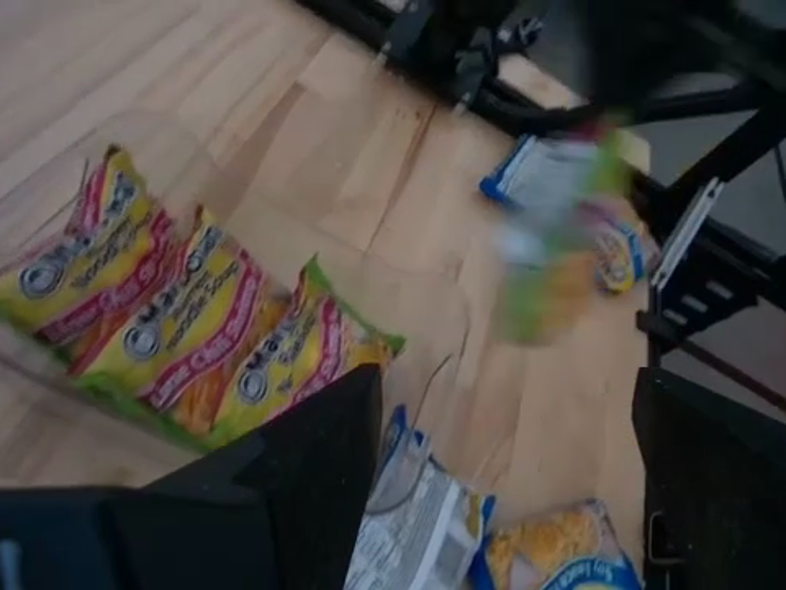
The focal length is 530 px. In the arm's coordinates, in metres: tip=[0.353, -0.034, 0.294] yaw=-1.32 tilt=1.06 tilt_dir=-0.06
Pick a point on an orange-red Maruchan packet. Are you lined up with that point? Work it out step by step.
Orange-red Maruchan packet: pixel (64, 294)
Going straight down, the gripper lands at: (248, 589)
Offset right in the picture ≈ -0.138 m
Offset up in the picture ≈ 0.119 m
Picture right, in the arm's axes = (cos(yaw), sin(yaw)) = (cos(-1.32), sin(-1.32)) = (0.248, -0.969)
Picture up, in the arm's axes = (-sin(yaw), cos(yaw)) = (0.969, 0.248)
Move = offset right × picture right + offset up × picture up = -0.138 × (0.248, -0.969) + 0.119 × (0.969, 0.248) = (0.081, 0.163) m
Target = tip + move = (0.353, -0.034) + (0.081, 0.163) = (0.434, 0.129) m
Distance to move = √(0.081² + 0.163²) = 0.182 m
Lined up (within 0.02 m)? 0.182 ≥ 0.02, so no
